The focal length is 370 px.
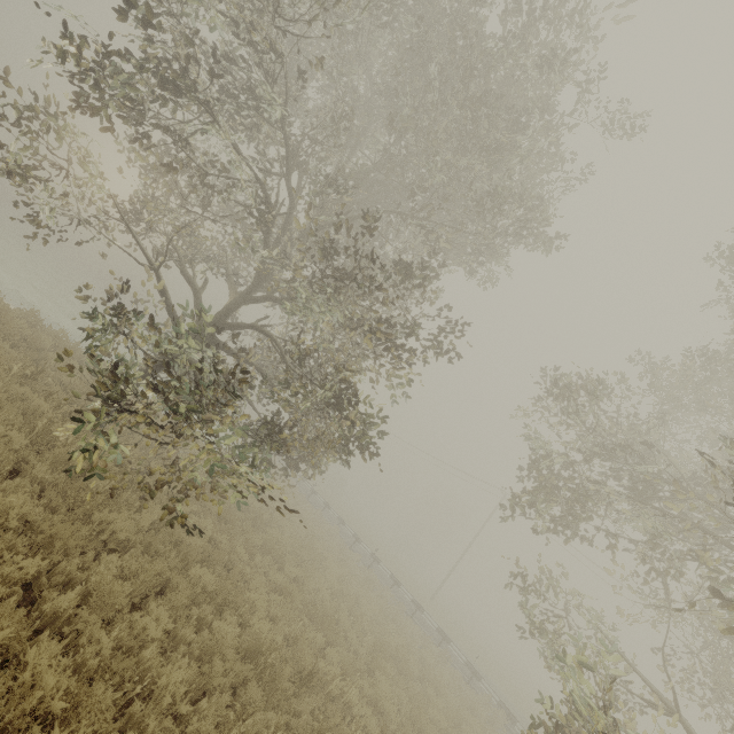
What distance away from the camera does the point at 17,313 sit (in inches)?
500

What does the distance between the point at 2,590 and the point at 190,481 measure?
2.21 metres

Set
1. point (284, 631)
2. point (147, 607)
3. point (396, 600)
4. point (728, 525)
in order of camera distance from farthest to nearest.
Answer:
point (396, 600)
point (728, 525)
point (284, 631)
point (147, 607)

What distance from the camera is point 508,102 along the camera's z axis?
9992 mm

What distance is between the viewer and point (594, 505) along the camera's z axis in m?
9.80

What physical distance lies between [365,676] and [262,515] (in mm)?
5965

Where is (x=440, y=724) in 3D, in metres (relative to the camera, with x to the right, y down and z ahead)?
(2.07, 9.99, 10.26)

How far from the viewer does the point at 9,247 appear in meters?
28.4

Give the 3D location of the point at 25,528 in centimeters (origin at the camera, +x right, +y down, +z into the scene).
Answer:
(-499, 235, 536)

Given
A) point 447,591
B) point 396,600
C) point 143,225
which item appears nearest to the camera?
point 396,600

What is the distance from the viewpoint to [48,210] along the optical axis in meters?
7.14

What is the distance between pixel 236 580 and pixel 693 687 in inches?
504

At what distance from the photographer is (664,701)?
7973 millimetres

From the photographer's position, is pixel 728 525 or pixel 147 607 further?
pixel 728 525

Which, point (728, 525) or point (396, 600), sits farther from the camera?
point (396, 600)

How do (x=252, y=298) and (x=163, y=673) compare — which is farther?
(x=252, y=298)

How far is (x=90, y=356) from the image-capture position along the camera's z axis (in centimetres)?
618

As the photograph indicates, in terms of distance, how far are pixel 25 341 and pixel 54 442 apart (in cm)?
622

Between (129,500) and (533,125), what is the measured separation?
14.7 meters

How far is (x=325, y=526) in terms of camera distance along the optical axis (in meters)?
22.5
